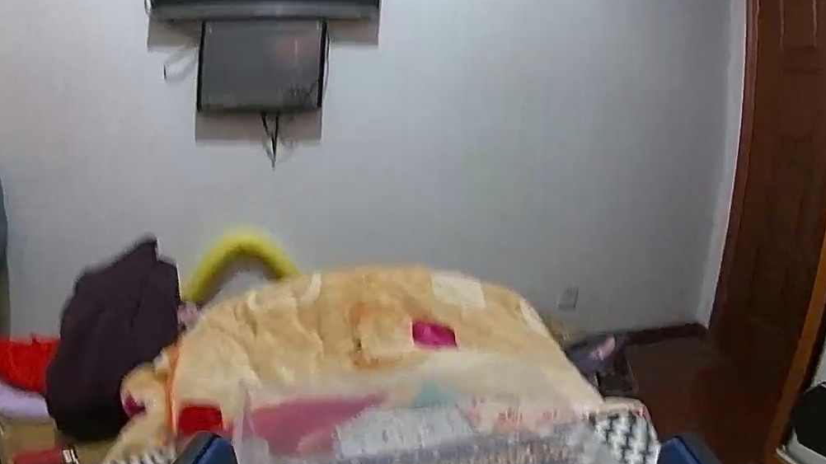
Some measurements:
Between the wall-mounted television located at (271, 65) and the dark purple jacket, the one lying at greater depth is the wall-mounted television.
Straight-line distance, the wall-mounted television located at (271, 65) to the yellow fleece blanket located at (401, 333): 99.2 centimetres.
